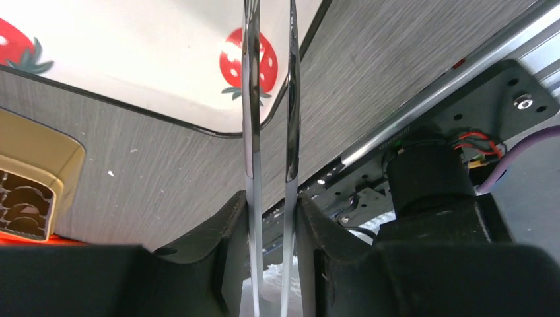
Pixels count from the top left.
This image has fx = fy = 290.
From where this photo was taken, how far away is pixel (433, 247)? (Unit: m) around 0.034 metres
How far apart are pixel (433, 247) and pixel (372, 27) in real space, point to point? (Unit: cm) around 18.9 centimetres
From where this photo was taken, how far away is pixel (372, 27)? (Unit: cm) around 18.8 centimetres
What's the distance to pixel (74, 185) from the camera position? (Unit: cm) around 35.6 centimetres
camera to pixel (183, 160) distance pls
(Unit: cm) around 31.2 centimetres
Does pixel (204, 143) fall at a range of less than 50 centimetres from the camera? yes
